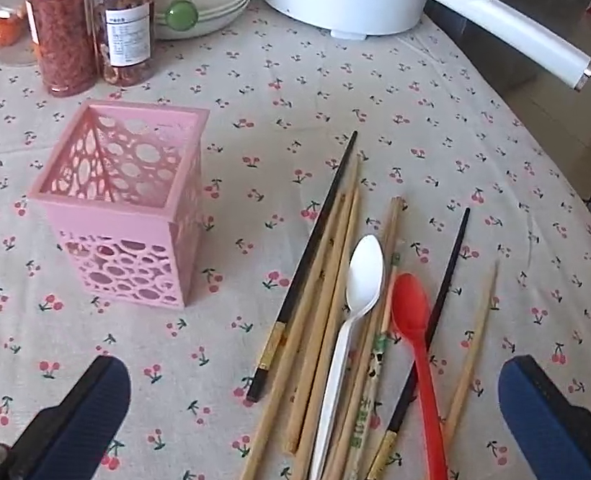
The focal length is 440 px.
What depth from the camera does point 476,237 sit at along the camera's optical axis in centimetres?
33.3

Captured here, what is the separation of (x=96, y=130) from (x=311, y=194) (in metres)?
0.167

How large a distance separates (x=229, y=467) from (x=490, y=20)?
0.463m

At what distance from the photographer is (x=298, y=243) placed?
1.010ft

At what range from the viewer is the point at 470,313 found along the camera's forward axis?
292mm

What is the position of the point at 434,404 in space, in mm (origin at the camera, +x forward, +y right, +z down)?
(239, 81, 97)

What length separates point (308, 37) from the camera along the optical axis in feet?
1.535

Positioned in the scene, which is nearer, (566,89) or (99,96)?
(99,96)

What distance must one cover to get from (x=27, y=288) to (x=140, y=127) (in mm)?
135

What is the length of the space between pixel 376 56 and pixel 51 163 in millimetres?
385

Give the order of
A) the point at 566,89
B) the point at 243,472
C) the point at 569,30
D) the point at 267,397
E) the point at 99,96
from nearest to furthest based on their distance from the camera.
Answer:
1. the point at 243,472
2. the point at 267,397
3. the point at 99,96
4. the point at 569,30
5. the point at 566,89

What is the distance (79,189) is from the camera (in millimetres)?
230

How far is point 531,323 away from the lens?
0.953 feet

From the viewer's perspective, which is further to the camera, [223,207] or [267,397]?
[223,207]

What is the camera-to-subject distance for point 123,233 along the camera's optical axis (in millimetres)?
203

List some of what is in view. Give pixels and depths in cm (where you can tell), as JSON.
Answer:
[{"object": "pink holder", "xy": [122, 204]}, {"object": "white spoon", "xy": [365, 270], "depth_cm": 28.7}, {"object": "counter", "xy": [519, 157], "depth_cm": 40.3}, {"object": "red spoon", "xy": [421, 380], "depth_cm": 24.9}]

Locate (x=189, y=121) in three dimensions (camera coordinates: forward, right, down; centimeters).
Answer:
(23.0, -5.8, -6.4)

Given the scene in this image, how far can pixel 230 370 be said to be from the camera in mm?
250
